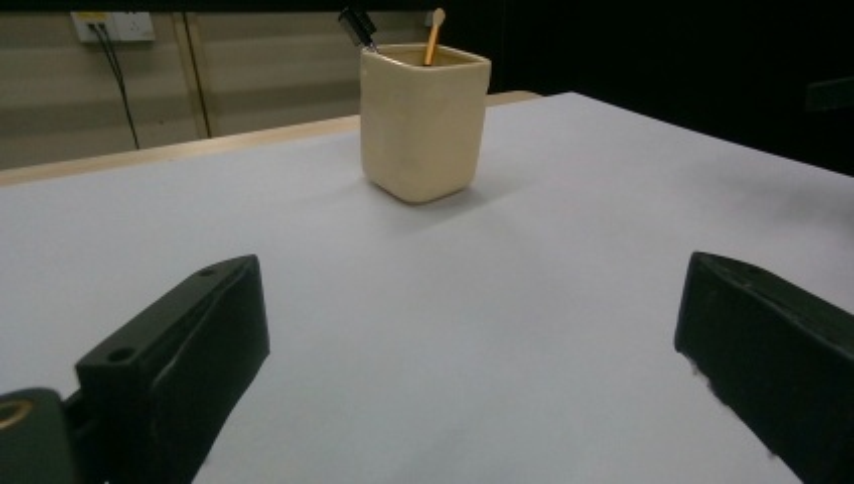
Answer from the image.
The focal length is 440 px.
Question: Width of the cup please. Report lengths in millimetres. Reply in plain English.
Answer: Approximately 97 mm.

